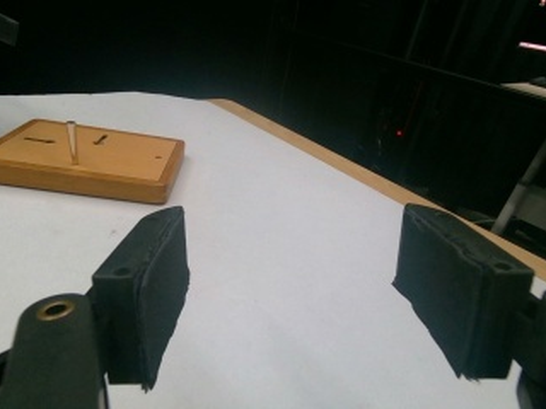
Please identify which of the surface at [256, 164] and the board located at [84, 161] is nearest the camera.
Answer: The board located at [84, 161] is in front.
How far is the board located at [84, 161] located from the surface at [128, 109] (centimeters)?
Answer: They're about 22.5 cm apart.
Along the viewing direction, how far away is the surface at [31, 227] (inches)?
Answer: I'd estimate 10.9 in.
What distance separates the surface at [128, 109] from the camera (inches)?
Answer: Looks like 21.3 in.
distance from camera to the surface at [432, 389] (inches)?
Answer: I'd estimate 8.8 in.
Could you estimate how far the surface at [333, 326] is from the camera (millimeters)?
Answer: 251 mm.
